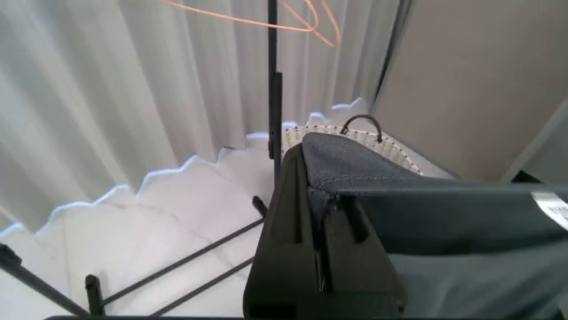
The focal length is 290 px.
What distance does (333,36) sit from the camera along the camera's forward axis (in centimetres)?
150.8

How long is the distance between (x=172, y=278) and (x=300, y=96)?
112.1 centimetres

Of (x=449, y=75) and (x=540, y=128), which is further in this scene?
(x=449, y=75)

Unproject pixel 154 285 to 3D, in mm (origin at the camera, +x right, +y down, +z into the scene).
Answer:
(-482, 465, 1082)

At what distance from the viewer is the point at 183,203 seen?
1.365 meters

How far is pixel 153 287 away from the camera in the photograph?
3.532 ft

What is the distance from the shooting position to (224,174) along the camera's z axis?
1.500 meters

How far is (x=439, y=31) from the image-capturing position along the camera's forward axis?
1386mm

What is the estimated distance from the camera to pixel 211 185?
1447 mm

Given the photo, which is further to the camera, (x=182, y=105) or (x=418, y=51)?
(x=418, y=51)

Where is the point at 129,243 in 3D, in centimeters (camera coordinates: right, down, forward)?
(-64.7, 34.0, 120.9)

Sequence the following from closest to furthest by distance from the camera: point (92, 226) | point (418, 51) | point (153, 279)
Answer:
point (153, 279) < point (92, 226) < point (418, 51)

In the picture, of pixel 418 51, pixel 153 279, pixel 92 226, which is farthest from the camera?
pixel 418 51

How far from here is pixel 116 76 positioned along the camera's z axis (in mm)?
1095

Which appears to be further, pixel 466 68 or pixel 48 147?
pixel 466 68

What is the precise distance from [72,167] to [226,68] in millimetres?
770

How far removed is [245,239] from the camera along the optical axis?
4.036 feet

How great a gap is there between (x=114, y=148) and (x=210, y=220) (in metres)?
0.515

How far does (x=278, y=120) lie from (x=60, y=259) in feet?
3.482

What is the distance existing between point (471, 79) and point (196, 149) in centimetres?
138.1

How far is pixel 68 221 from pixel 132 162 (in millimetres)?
371

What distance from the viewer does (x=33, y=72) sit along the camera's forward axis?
36.92 inches

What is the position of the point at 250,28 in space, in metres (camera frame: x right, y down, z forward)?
(-0.137, -0.570, 1.228)
